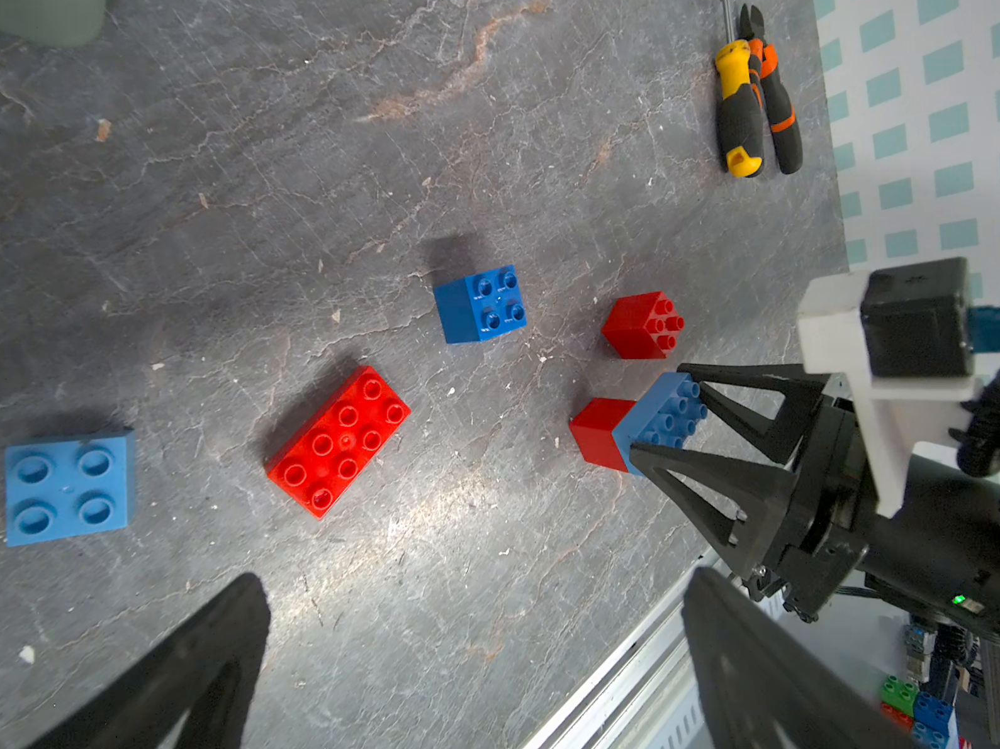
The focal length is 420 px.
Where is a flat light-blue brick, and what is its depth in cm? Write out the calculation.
Pixel: (70, 484)
Endpoints: (63, 439), (78, 535)
Span in the image = sqrt((78 - 63)^2 + (535 - 439)^2) = 97 px
True span ≈ 3.3 cm
Depth = focal length * true span / span in the image = 420 * 3.3 / 97 = 14.3 cm
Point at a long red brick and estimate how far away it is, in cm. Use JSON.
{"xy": [337, 441], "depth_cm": 19.7}
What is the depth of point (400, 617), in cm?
23.2
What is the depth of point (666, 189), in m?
0.356
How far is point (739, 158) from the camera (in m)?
0.383
